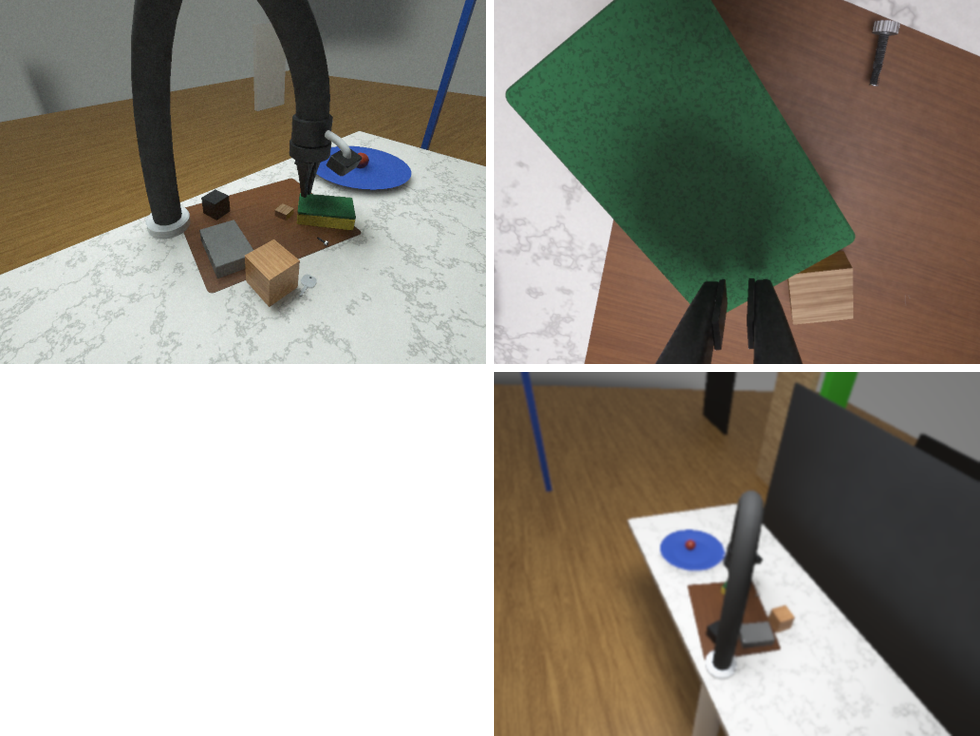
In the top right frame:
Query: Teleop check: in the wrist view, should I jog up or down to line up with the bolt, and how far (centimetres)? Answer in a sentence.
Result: In the end effector's frame, the bolt's up/down displacement from the approach line is 8.1 cm up.
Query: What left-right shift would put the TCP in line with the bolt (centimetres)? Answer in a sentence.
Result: For the fingers to line up with the bolt, the hand should shift 5.5 cm to the right.
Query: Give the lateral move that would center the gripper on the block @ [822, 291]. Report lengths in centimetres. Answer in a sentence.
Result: The sideways correction needed to align the end effector with the block @ [822, 291] is 3.8 cm to the right.
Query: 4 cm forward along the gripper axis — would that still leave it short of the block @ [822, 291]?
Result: no
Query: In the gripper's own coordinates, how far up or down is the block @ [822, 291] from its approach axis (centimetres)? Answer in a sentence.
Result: For the arm to point straight at the block @ [822, 291], its up/down shift in the gripper's own frame is 2.3 cm down.
